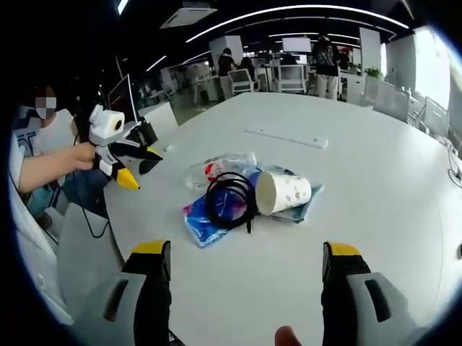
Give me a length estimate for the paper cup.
9.5 cm

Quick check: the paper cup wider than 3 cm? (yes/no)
yes

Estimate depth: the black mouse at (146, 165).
49.1 cm

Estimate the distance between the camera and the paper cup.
21.7 cm

